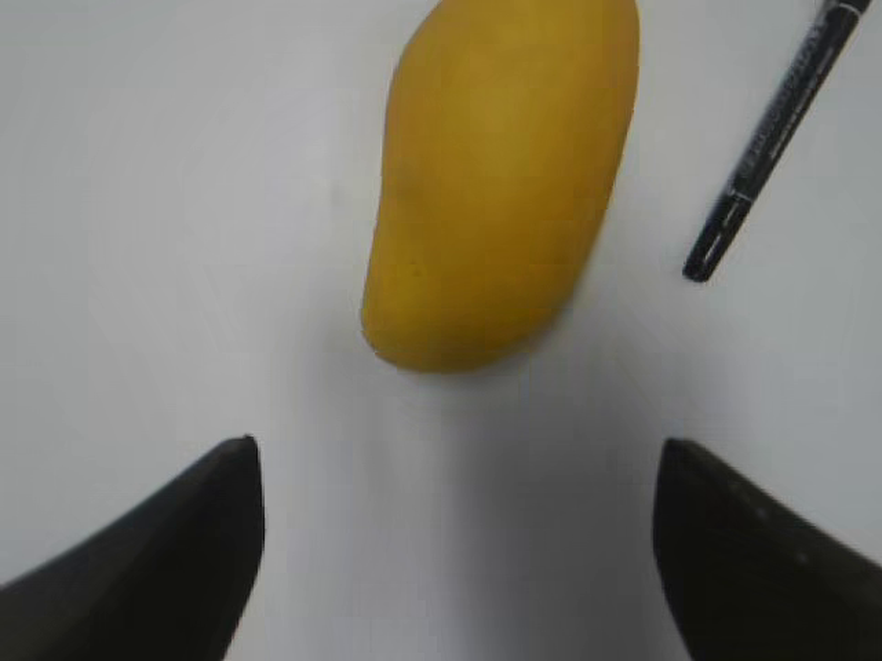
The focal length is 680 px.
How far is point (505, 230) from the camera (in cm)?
16.3
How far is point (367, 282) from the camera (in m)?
0.19
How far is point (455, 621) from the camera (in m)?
0.22
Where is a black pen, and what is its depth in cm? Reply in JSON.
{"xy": [771, 132], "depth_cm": 20.4}
